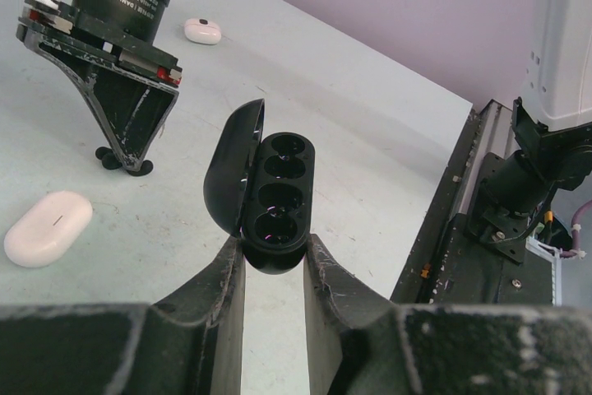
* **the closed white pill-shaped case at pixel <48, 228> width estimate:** 4.1 cm
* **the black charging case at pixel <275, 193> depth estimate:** 13.5 cm
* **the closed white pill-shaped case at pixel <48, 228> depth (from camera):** 25.1 cm
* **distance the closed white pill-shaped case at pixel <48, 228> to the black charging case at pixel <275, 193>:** 20.3 cm
